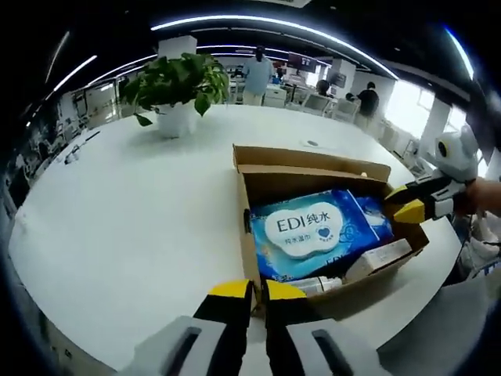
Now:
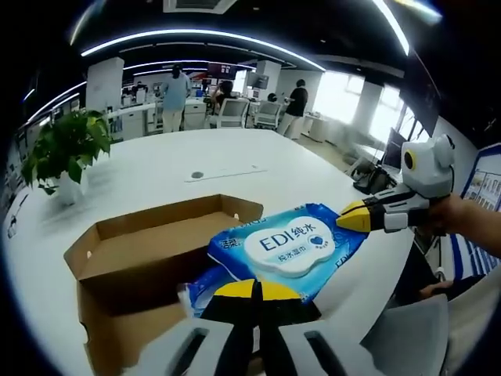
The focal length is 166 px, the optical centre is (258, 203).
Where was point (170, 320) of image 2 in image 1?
hidden
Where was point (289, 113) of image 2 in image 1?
[364, 116]
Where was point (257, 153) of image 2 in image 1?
[352, 142]
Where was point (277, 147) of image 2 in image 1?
[365, 142]
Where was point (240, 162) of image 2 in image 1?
[342, 144]
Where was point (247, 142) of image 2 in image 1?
[341, 131]
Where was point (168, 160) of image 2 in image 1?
[279, 127]
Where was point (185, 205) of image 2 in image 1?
[321, 157]
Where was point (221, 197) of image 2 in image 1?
[349, 160]
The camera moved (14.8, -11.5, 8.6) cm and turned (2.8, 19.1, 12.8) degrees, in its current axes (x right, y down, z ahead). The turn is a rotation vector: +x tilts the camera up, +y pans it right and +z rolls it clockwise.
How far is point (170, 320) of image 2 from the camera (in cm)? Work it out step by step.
Same point in image 1: hidden, so can't triangulate
Estimated depth ≈ 17.6 cm
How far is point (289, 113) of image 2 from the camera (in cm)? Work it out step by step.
Same point in image 1: (364, 116)
Lens distortion: too large to triangulate
Estimated depth ≈ 296.8 cm
